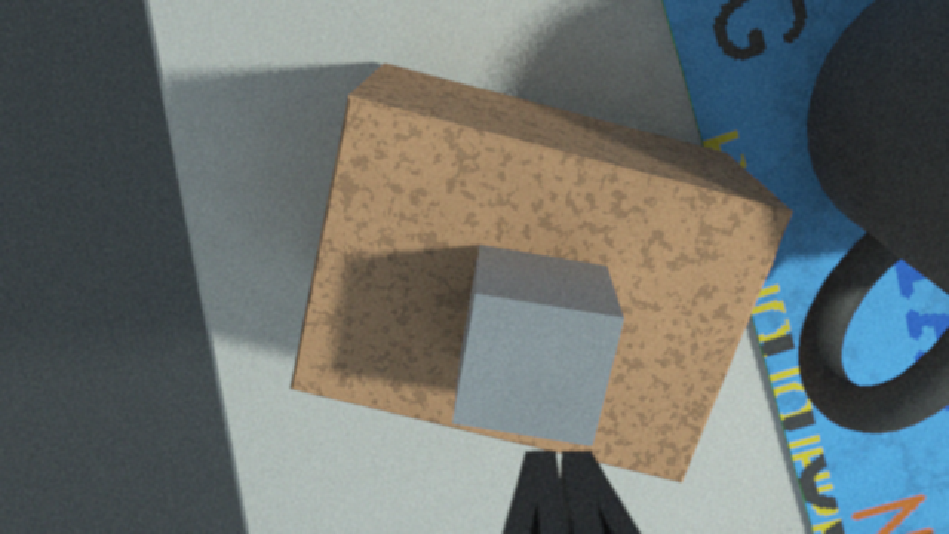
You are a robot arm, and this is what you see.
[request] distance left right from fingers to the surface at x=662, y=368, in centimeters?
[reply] For the surface at x=662, y=368: 2.7 cm right.
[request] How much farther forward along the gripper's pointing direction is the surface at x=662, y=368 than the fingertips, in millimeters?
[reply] Around 59 mm to go.
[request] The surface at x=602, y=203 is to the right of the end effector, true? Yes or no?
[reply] yes
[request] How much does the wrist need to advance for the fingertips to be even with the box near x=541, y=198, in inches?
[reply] Around 2.3 in to go.
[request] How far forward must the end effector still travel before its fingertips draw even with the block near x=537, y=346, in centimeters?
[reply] Looks like 3.3 cm.
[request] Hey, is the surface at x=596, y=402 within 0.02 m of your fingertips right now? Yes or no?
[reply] no
